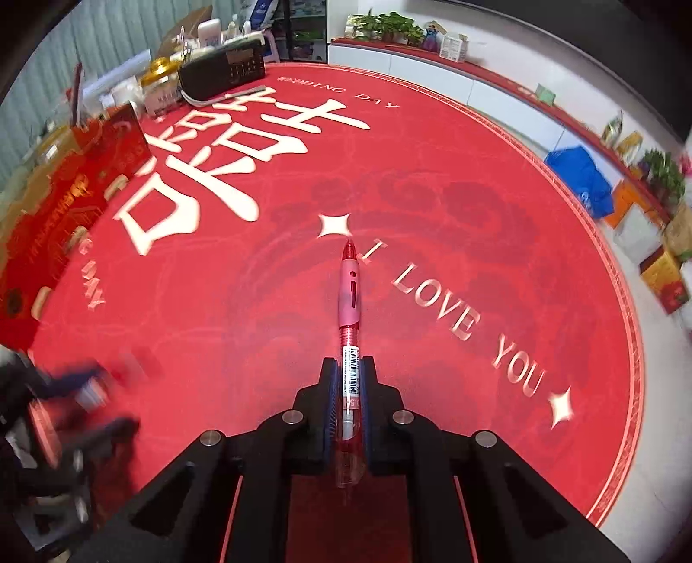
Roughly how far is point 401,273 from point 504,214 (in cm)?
11.8

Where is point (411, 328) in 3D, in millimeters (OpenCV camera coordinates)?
(34, 18, 142)

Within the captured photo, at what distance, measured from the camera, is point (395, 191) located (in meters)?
0.19

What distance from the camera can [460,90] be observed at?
1.06 metres

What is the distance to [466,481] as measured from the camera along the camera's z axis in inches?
2.42

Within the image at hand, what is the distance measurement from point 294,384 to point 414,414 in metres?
0.07

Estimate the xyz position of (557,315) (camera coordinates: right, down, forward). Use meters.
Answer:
(0.149, 0.013, 0.147)

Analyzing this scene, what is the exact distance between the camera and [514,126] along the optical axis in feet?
3.33

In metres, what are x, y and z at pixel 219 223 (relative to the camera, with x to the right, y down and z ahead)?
(-0.096, -0.054, 0.176)

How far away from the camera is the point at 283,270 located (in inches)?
6.21

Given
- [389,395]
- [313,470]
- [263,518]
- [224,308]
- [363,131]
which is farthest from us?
[363,131]

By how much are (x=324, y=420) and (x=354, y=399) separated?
3.9 cm

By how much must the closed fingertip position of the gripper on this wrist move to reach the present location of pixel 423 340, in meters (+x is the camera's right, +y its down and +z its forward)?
(0.039, -0.012, 0.010)

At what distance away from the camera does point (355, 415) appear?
0.372 ft

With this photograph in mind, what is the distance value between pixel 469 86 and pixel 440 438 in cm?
164.6

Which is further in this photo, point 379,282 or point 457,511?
point 379,282

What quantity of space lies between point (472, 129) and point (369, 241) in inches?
9.74

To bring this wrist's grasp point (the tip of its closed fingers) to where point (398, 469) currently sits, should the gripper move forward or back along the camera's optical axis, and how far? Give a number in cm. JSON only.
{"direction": "back", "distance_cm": 6.3}

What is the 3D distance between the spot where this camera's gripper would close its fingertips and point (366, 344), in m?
0.02

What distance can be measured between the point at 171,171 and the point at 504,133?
0.42 metres

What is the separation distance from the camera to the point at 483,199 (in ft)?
0.64

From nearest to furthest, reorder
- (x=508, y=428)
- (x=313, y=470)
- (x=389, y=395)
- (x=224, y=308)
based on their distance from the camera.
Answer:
1. (x=313, y=470)
2. (x=389, y=395)
3. (x=508, y=428)
4. (x=224, y=308)

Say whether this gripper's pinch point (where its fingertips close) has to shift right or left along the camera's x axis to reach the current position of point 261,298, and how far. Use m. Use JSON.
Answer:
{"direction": "left", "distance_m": 0.052}

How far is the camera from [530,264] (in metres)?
0.17

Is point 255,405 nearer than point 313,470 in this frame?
No

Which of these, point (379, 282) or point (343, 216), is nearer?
point (379, 282)

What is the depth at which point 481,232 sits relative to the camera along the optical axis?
0.18m
